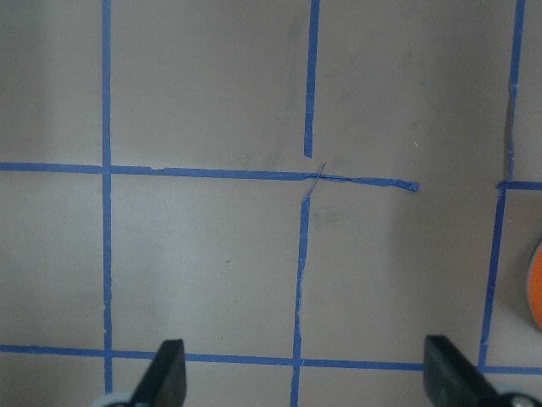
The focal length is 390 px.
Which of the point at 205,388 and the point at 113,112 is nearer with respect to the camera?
the point at 113,112

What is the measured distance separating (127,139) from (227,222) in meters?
0.16

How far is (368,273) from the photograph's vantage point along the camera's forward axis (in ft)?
1.62

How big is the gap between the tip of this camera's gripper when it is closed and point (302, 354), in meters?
0.38

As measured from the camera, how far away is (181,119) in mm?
472

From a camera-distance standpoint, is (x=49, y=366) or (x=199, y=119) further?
(x=49, y=366)

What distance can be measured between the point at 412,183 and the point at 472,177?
72 mm

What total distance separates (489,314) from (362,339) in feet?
0.54

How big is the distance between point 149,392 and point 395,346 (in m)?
0.46

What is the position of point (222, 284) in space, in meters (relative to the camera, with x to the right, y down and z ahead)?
(-0.064, 0.102, 0.498)

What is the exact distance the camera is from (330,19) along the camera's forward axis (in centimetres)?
45.5

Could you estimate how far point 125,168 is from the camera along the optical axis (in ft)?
1.57

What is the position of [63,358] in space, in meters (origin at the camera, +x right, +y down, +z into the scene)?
(-0.274, 0.202, 0.514)

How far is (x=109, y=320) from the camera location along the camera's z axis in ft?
1.66

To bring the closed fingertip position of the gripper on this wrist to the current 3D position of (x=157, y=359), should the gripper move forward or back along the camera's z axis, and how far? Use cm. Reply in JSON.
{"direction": "back", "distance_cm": 3.2}

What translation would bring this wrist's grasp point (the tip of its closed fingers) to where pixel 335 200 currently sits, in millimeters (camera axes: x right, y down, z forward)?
(65, -61, 322)

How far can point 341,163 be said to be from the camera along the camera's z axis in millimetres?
476

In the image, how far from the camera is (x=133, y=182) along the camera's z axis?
0.48m

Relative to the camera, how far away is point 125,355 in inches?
20.16

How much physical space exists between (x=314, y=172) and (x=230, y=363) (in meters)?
0.27

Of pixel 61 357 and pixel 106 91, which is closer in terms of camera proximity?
pixel 106 91

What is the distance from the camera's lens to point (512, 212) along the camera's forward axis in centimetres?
48.1

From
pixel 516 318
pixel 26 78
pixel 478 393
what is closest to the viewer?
pixel 478 393

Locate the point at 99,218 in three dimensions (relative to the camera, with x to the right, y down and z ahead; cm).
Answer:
(-21.5, 1.8, 48.8)

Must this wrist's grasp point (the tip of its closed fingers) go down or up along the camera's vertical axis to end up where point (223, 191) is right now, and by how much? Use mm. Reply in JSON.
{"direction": "up", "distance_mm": 73}

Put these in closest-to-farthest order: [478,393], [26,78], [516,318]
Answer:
[478,393] < [26,78] < [516,318]

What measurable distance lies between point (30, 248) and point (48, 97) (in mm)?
190
